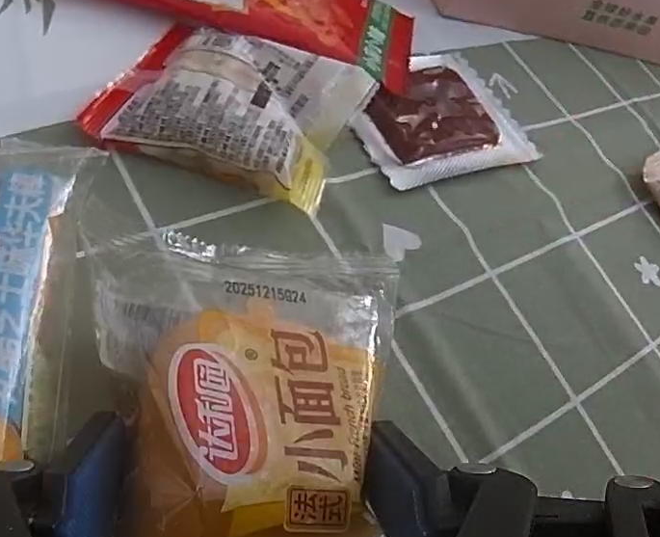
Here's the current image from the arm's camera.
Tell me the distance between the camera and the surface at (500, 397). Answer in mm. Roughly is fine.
207 millimetres
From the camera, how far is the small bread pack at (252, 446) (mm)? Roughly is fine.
125 millimetres
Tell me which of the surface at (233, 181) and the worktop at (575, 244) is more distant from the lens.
the worktop at (575, 244)
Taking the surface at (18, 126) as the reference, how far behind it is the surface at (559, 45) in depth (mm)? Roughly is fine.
131 millimetres
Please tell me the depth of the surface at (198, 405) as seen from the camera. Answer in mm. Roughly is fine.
126 millimetres
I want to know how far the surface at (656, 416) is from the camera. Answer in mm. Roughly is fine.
225 millimetres
